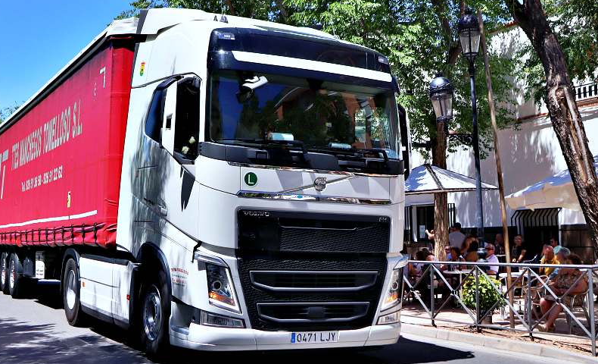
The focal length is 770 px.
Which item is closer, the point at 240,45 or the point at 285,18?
the point at 240,45

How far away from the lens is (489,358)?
367 inches

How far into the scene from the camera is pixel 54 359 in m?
8.78

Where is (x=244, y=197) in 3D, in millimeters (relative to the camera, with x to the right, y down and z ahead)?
(-545, 154, 7614)

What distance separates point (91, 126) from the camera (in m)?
10.6

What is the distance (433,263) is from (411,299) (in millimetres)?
2281

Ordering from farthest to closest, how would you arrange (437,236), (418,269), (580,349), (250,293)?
(437,236)
(418,269)
(580,349)
(250,293)

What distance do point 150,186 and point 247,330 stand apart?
2.13m

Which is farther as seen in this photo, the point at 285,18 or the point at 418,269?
the point at 285,18

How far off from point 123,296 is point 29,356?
1307mm

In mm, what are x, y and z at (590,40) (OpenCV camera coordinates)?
(7095, -3444, 19265)

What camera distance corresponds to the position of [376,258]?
27.4ft

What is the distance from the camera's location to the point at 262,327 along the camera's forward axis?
7681 mm

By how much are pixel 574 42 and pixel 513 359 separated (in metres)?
12.2

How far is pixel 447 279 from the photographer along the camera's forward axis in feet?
40.3

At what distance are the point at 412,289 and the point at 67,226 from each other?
18.8 feet

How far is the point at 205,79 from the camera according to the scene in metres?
7.78

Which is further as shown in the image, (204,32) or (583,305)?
(583,305)

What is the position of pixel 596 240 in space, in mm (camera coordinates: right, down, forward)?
(3905, 775, 10341)

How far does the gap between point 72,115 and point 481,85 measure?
45.5 ft

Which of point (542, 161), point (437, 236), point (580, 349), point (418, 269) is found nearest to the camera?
point (580, 349)

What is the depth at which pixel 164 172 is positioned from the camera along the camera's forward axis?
27.3 feet

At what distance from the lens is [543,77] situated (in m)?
20.9
